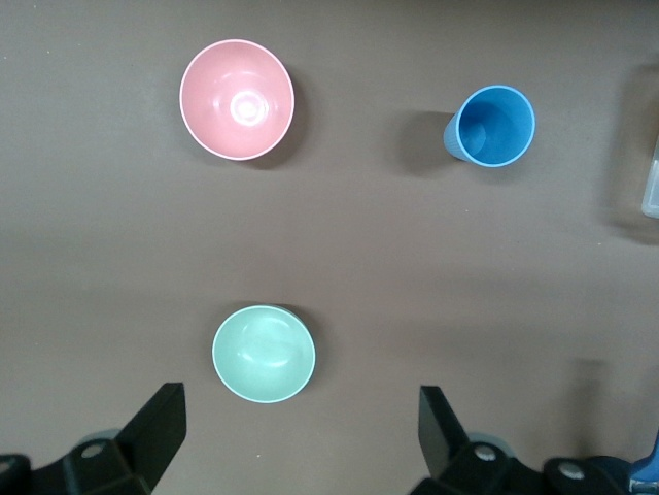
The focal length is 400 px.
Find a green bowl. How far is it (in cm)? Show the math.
Location: (264, 351)
Edge pixels: (212, 354), (314, 354)
Apparent size = 314 - 212 = 102 px
Physical size ~ 13.7 cm
Distance = focal length * physical size / apparent size = 400 * 13.7 / 102 = 53.7 cm
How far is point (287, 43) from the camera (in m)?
0.505
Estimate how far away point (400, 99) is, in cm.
51.4
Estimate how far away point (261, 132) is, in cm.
51.0
